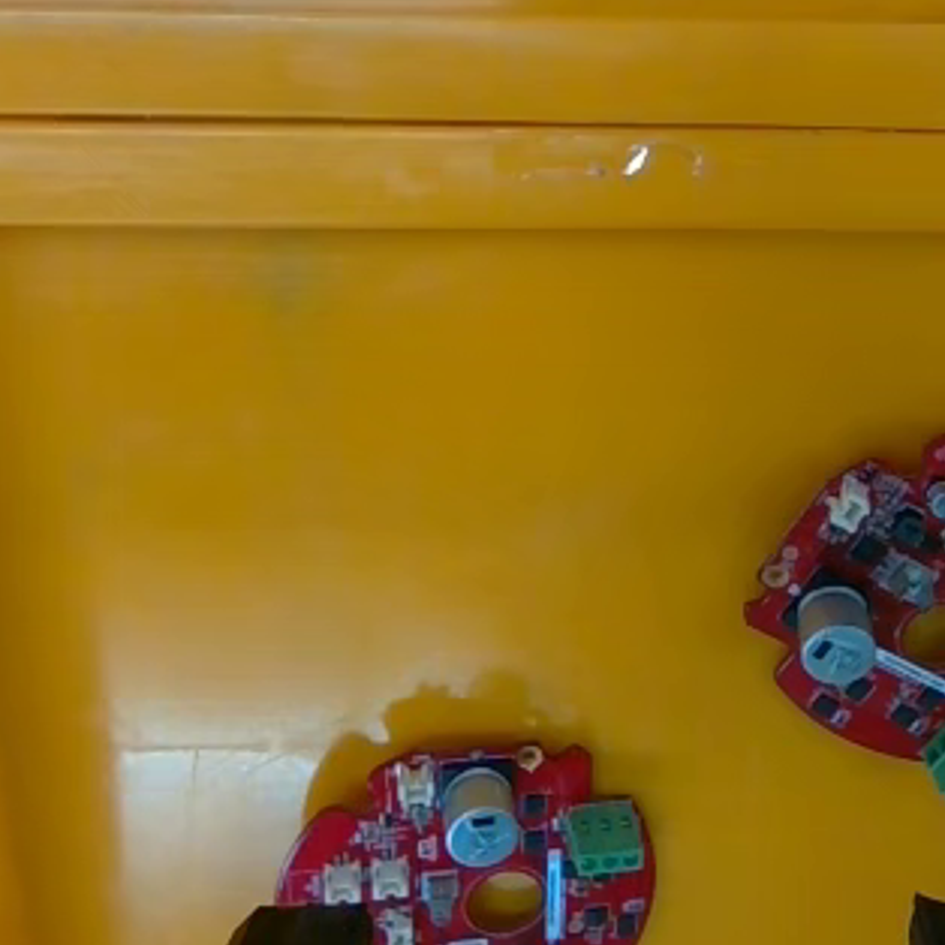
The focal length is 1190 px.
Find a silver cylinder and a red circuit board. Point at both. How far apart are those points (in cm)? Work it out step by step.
Silver cylinder: at (477, 814), depth ≈ 26.0 cm
Red circuit board: at (883, 534), depth ≈ 25.6 cm
Offset in the image plane ≈ 10.8 cm
Depth offset = 26.0 - 25.6 = 0.4 cm
Distance = √(offset in the image plane² + depth offset²) = √(10.8² + 0.4²) = 10.8 cm
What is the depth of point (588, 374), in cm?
25.2
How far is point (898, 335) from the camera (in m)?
0.25
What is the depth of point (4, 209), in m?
0.17
